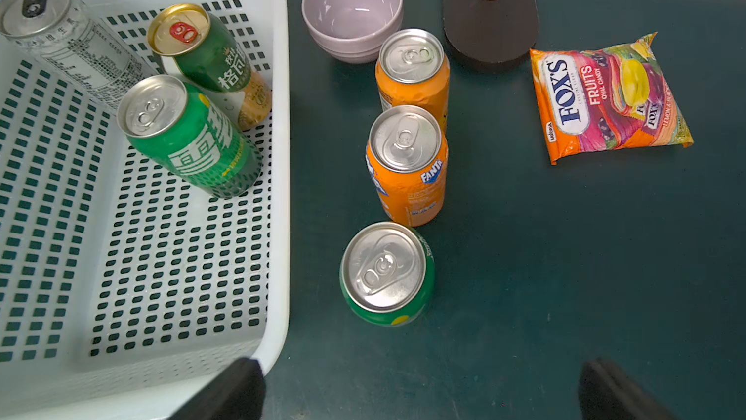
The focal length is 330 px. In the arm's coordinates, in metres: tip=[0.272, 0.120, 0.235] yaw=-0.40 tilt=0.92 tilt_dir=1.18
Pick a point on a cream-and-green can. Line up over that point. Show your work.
Cream-and-green can: pixel (387, 267)
Going straight down, the gripper lands at: (417, 370)
Gap right in the image ≈ -0.020 m
Gap up in the image ≈ 0.059 m
Image right, in the arm's axes = (cos(yaw), sin(yaw)) = (cos(-0.40), sin(-0.40)) = (0.921, -0.389)
Image up, in the arm's axes = (-sin(yaw), cos(yaw)) = (0.389, 0.921)
Move = gap right × image right + gap up × image up = -0.020 × (0.921, -0.389) + 0.059 × (0.389, 0.921) = (0.005, 0.062) m
New position = tip + move = (0.272, 0.120) + (0.005, 0.062) = (0.277, 0.182) m
Distance to move = √(0.005² + 0.062²) = 0.062 m
Lined up before the move (within 0.02 m)? 0.062 ≥ 0.02, so no
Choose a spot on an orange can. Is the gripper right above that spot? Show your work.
Orange can: pixel (406, 150)
Going straight down, the gripper lands at: (417, 370)
Gap right in the image ≈ -0.008 m
Gap up in the image ≈ 0.143 m
Image right, in the arm's axes = (cos(yaw), sin(yaw)) = (cos(-0.40), sin(-0.40)) = (0.921, -0.389)
Image up, in the arm's axes = (-sin(yaw), cos(yaw)) = (0.389, 0.921)
Move = gap right × image right + gap up × image up = -0.008 × (0.921, -0.389) + 0.143 × (0.389, 0.921) = (0.048, 0.135) m
New position = tip + move = (0.272, 0.120) + (0.048, 0.135) = (0.320, 0.255) m
Distance to move = √(0.048² + 0.135²) = 0.143 m
Lined up (within 0.02 m)? 0.143 ≥ 0.02, so no
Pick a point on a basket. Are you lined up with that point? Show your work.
Basket: pixel (113, 282)
Going straight down, the gripper lands at: (417, 370)
Gap right in the image ≈ -0.302 m
Gap up in the image ≈ 0.070 m
Image right, in the arm's axes = (cos(yaw), sin(yaw)) = (cos(-0.40), sin(-0.40)) = (0.921, -0.389)
Image up, in the arm's axes = (-sin(yaw), cos(yaw)) = (0.389, 0.921)
Move = gap right × image right + gap up × image up = -0.302 × (0.921, -0.389) + 0.070 × (0.389, 0.921) = (-0.251, 0.182) m
New position = tip + move = (0.272, 0.120) + (-0.251, 0.182) = (0.021, 0.302) m
Distance to move = √((-0.251)² + 0.182²) = 0.310 m
Lined up (within 0.02 m)? 0.310 ≥ 0.02, so no
